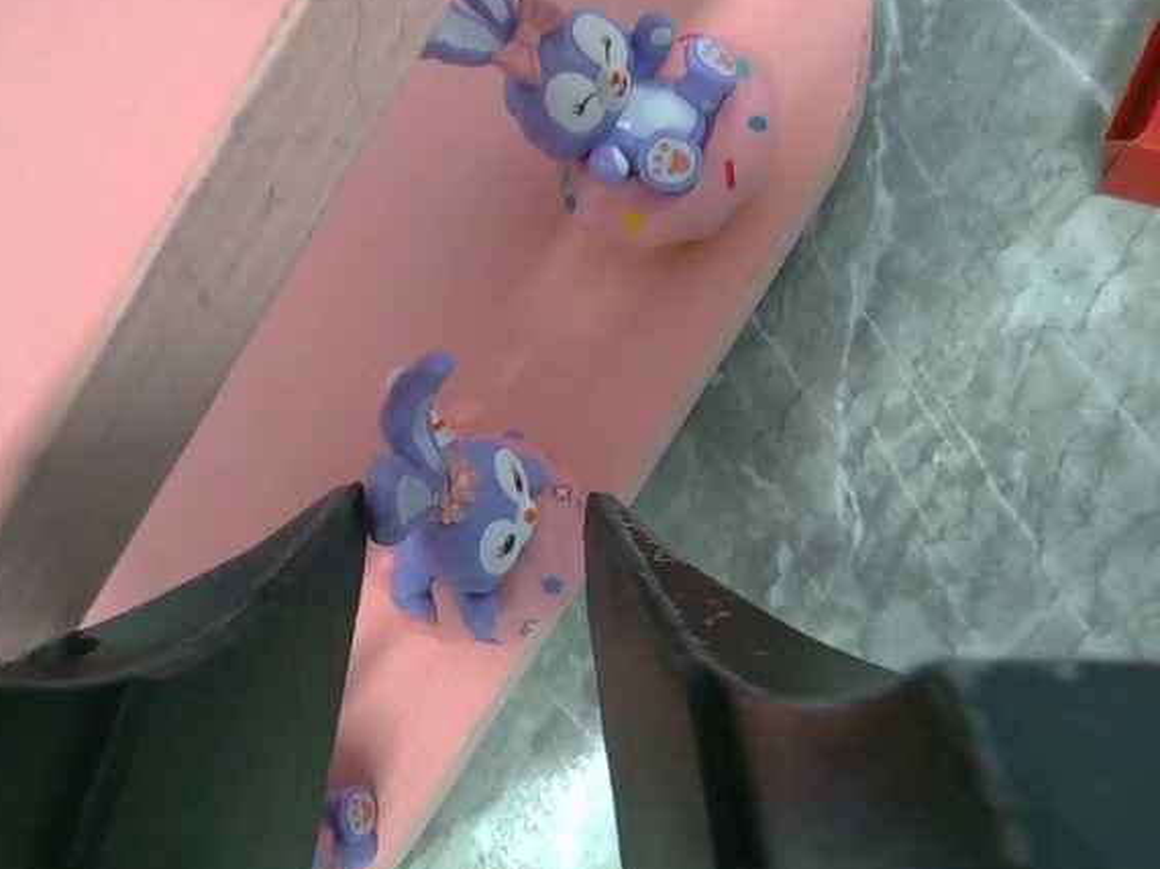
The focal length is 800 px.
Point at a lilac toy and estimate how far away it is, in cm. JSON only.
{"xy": [586, 98], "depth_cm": 19.4}
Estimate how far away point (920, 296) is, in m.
0.222
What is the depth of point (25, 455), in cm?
6.9
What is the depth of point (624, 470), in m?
0.217
